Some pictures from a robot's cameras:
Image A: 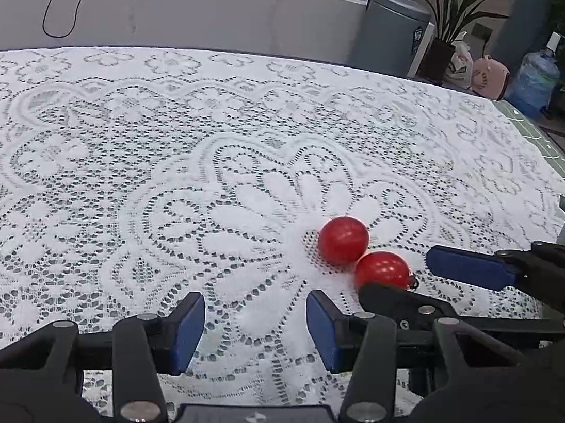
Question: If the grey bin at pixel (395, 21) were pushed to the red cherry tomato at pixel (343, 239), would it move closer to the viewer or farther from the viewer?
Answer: closer

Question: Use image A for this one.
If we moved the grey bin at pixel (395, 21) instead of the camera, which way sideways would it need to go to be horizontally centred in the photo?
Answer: left

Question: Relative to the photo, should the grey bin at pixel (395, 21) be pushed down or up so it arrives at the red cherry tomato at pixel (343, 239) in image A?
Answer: down

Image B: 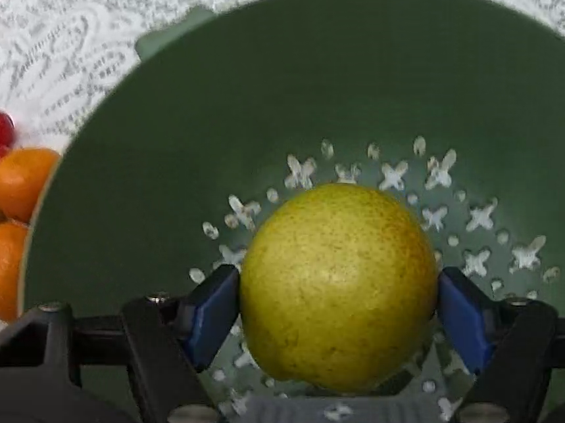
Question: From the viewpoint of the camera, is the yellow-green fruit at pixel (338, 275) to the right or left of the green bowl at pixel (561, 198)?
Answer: left

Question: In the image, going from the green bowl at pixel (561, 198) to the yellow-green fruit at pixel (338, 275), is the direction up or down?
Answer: down

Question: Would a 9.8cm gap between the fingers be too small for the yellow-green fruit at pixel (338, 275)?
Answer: no

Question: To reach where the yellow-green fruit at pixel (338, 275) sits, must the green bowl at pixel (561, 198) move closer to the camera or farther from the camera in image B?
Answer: closer

